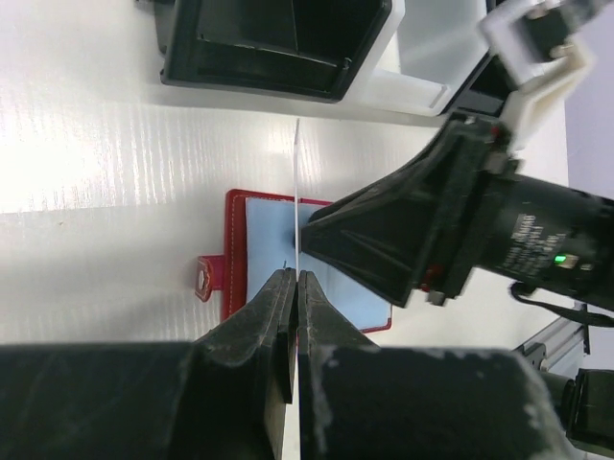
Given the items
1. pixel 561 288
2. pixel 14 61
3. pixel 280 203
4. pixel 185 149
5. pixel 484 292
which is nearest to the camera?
pixel 14 61

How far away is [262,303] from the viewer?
4.05 inches

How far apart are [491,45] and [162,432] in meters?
0.194

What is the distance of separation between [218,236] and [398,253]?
0.108 meters

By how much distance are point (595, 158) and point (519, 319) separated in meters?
0.340

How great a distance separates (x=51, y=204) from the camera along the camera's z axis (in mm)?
176

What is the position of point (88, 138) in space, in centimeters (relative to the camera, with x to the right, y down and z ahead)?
(-11.1, -4.8, 18.6)

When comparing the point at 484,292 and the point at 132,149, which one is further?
the point at 484,292

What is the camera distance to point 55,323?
0.578ft

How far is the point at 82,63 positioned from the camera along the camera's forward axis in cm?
18.5

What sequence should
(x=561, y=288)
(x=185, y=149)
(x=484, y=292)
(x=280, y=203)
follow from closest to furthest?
(x=561, y=288) → (x=185, y=149) → (x=280, y=203) → (x=484, y=292)

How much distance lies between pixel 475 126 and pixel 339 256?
10.4cm

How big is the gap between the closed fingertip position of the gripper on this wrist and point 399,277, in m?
0.082

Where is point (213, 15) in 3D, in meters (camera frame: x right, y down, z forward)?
(-0.059, -0.132, 0.225)

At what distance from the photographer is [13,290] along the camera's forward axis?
0.167 meters

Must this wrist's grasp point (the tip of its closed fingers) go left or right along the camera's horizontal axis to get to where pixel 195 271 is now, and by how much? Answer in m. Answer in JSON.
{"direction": "left", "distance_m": 0.063}

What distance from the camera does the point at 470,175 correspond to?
0.565 feet

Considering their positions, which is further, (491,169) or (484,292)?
(484,292)

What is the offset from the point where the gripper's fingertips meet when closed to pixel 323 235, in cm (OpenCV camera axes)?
(1.2, -1.5, 8.1)

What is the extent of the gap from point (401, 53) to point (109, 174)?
0.275m

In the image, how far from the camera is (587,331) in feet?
2.241

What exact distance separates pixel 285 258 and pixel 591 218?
0.172 m

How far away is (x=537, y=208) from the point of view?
18.2 centimetres

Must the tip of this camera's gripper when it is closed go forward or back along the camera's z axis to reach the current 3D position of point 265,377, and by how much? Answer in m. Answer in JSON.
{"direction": "back", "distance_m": 0.093}

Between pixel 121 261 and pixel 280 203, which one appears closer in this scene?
pixel 121 261

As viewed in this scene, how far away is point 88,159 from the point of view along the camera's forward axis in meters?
0.186

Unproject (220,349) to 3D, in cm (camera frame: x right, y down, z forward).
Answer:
(-1.7, 2.2, 7.1)
